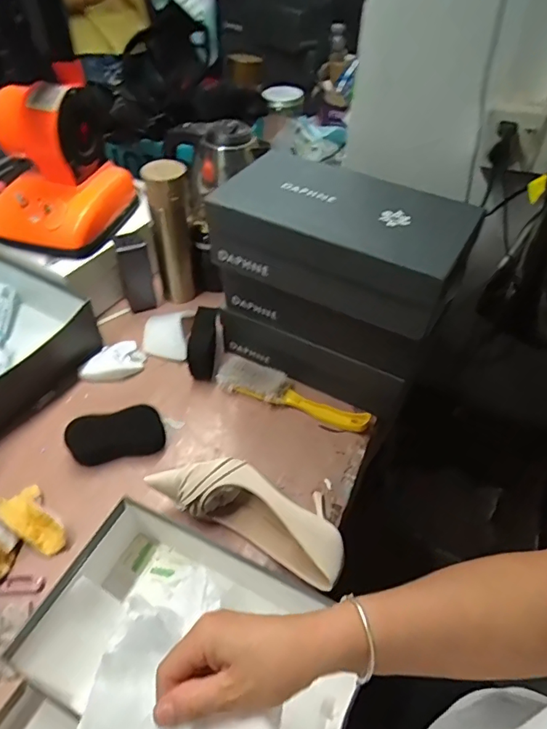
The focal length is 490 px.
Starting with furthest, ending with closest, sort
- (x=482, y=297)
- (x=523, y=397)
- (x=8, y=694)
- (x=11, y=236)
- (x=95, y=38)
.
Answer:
(x=95, y=38) → (x=523, y=397) → (x=482, y=297) → (x=11, y=236) → (x=8, y=694)

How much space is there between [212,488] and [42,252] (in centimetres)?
48.4

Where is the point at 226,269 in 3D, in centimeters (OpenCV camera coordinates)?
(-6.3, -12.7, 65.3)

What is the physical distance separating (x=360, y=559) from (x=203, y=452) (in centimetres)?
33.6

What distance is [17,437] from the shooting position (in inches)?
27.24

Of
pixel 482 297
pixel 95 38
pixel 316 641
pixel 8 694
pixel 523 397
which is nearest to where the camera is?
pixel 316 641

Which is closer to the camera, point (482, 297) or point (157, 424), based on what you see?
point (157, 424)

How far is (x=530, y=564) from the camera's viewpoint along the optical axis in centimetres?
36.7

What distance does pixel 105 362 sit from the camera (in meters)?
0.750

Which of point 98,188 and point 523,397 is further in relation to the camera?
point 523,397

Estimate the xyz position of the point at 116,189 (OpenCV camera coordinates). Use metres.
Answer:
(-0.263, -0.292, 0.816)

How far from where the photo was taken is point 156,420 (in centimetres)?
68.7

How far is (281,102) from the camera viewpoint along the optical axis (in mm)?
1081

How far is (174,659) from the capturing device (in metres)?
0.341

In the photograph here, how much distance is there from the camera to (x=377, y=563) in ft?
2.629

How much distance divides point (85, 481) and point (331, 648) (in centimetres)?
41.2

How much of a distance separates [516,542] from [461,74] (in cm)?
107.5

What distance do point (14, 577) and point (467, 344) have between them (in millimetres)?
873

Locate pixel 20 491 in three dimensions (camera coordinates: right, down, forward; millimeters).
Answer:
(-324, 162, 624)

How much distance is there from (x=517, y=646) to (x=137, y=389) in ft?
1.881

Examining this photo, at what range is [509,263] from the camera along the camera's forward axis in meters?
0.792

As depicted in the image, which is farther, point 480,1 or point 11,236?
point 11,236

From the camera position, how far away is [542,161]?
2.441 feet
